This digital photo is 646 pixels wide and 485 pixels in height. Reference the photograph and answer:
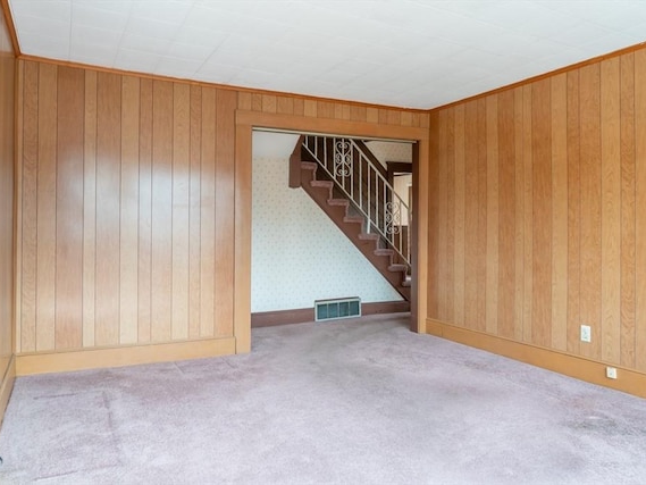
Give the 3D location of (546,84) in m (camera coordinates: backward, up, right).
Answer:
(-3.93, 1.30, 1.83)

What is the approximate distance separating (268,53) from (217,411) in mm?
2502

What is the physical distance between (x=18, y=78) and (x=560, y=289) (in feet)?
14.8

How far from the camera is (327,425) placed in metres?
2.71

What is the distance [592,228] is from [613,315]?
0.65m

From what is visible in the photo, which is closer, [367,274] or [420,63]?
[420,63]

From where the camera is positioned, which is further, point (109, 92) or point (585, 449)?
point (109, 92)

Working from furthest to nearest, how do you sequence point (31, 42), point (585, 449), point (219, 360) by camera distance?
point (219, 360) → point (31, 42) → point (585, 449)

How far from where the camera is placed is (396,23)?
2937mm

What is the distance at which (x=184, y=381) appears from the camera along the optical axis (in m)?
3.50

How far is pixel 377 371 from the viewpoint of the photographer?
3.80m

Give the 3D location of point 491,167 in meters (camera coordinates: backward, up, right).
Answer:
(-4.47, 0.70, 1.57)

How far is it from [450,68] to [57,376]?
12.7 feet

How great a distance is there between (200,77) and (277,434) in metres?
2.96

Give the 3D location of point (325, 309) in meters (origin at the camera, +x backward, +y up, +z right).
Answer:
(-6.08, -0.86, 0.03)

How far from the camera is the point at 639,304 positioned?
3.30 meters

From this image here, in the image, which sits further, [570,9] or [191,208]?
[191,208]

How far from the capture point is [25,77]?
3.57 meters

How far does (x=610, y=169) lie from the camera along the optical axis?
11.4ft

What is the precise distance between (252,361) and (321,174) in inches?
119

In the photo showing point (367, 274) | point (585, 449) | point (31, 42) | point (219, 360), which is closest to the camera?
point (585, 449)

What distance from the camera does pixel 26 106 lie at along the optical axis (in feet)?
11.7

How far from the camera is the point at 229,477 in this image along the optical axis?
2126 mm
